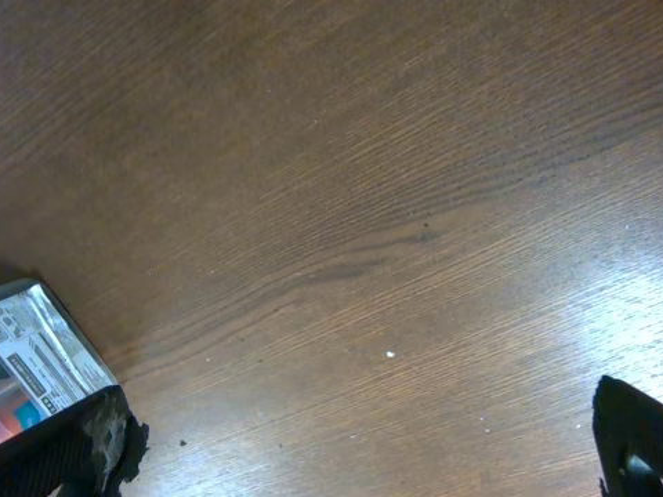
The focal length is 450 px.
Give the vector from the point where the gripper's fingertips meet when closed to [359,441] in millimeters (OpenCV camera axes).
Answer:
(18, 105, 230)

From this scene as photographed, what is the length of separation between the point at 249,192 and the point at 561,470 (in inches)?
11.21

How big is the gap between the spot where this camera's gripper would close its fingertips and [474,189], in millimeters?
201

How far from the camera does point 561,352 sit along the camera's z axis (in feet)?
0.925

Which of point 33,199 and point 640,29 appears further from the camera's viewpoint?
point 33,199

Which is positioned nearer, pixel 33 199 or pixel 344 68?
pixel 344 68

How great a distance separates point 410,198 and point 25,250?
0.908 feet

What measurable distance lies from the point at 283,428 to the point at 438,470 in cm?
11.6

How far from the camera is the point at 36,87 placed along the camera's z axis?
29.2cm

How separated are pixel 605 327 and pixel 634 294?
1.04 inches

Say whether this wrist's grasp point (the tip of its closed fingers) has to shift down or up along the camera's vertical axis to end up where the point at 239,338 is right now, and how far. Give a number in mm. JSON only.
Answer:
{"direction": "down", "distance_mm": 29}

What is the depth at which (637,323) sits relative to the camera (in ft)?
0.883

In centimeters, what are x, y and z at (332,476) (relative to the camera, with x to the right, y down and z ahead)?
(0.1, 17.2, 33.7)

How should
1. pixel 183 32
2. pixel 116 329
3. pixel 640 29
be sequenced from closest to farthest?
pixel 640 29, pixel 183 32, pixel 116 329

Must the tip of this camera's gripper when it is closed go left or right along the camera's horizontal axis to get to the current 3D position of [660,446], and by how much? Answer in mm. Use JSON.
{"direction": "right", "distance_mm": 49}

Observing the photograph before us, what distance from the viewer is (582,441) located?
0.296 metres

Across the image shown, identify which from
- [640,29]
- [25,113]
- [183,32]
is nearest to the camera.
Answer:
[640,29]

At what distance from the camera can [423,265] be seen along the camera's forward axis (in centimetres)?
28.1

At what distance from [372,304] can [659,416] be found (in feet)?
0.731

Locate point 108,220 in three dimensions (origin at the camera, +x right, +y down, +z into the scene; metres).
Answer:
(-0.152, -0.019, 0.309)

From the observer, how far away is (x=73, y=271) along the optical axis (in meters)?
0.325

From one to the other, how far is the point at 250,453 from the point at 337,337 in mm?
123

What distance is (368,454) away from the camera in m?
0.326

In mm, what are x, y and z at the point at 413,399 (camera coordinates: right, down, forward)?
(57, 104, 308)

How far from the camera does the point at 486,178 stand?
261 millimetres

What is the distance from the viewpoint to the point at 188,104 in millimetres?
278

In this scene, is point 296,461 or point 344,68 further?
point 296,461
